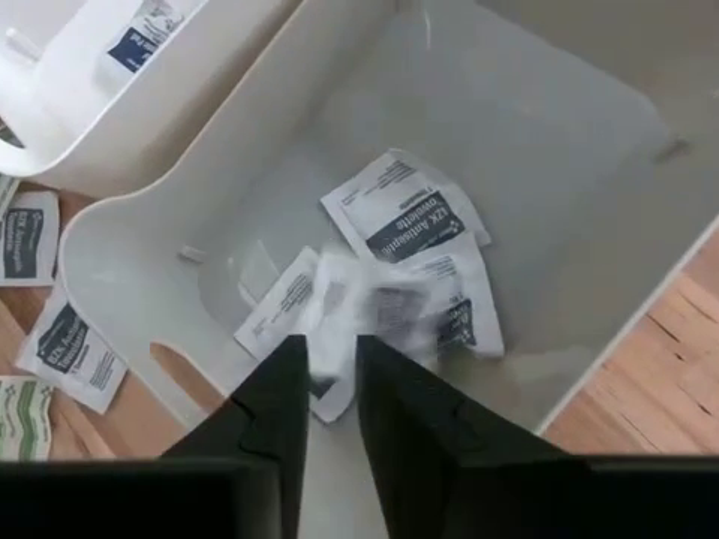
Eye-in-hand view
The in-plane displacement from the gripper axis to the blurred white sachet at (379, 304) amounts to 24 millimeters to the right and 25 millimeters down.
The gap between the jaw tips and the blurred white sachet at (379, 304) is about 86 millimeters.
